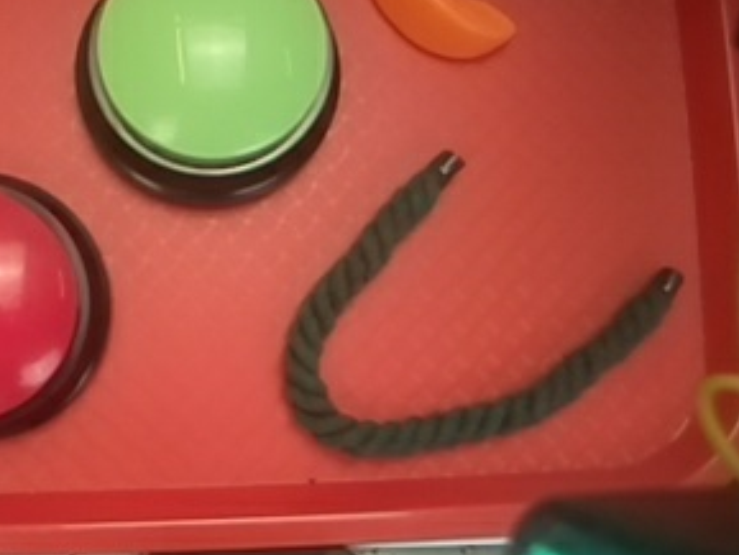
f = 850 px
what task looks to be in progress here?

The camera is over a red tray of mixed items, possibly to pick one up or press a button, but the exact task isn't clear.

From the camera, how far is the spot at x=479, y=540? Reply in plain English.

The image puts the spot at x=479, y=540 at a depth of 28.4 centimeters.

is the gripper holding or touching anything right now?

Nothing is visibly held or touched by a gripper in this view.

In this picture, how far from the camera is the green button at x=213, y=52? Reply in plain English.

Looking through the camera, the green button at x=213, y=52 is about 25.5 centimeters away.

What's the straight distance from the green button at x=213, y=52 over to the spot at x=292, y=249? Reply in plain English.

The distance of the green button at x=213, y=52 from the spot at x=292, y=249 is about 7.0 centimeters.

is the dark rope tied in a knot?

No, it's just curved.

